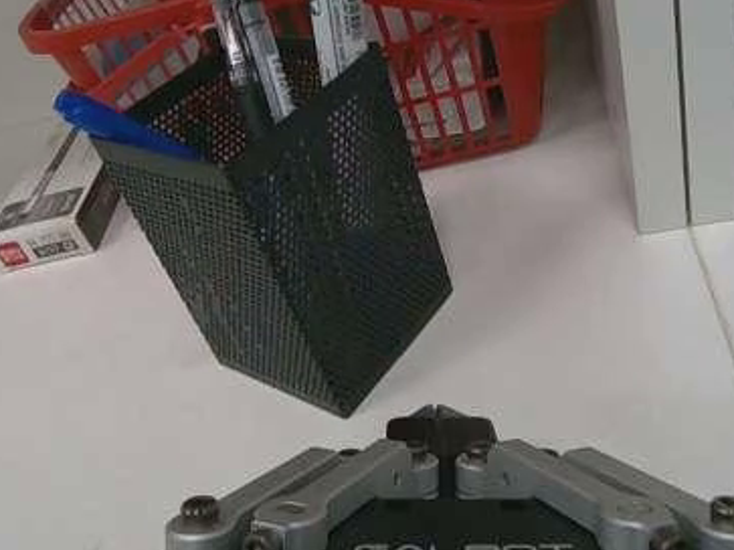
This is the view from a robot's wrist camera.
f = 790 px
**Question:** is point (286, 92) closer than 14 cm to the camera
**Answer:** No.

**Question:** Point (635, 193) — depth?
**Answer:** 29.6 cm.

**Question:** depth of point (524, 249)
**Answer:** 32.2 cm.

**Question:** Checking: how far is point (460, 336) from point (652, 182)?
**Answer:** 9.2 cm.

**Question:** Determine whether point (652, 182) or point (696, 25) is closer to the camera.
**Answer:** Point (696, 25).

**Question:** Are the camera and point (706, 92) separated by more than 11 cm?
**Answer:** Yes.

